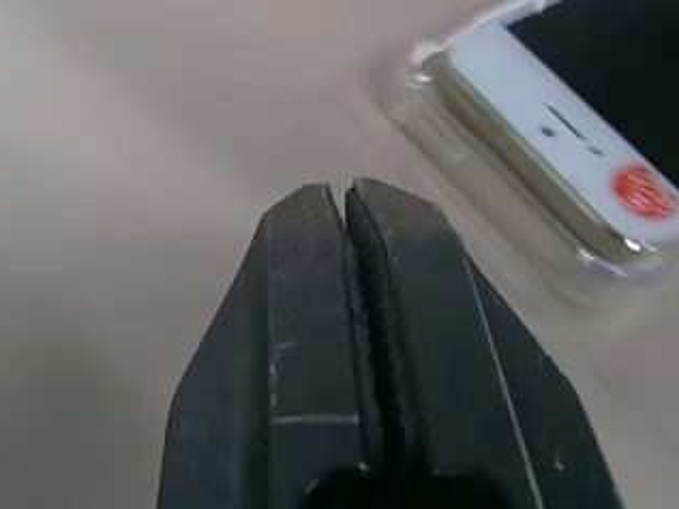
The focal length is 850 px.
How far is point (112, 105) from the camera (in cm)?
15.7
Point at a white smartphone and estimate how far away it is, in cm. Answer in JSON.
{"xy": [645, 90], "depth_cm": 16.1}
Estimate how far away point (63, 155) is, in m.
0.149
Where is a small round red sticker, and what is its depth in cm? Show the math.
Location: (641, 191)
Opposite edges: (619, 168), (667, 217)
Apparent size = sqrt((667 - 619)^2 + (217 - 168)^2) = 69 px
Physical size: about 1.2 cm
Depth = focal length * physical size / apparent size = 850 * 1.2 / 69 = 14.8 cm
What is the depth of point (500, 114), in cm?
15.6
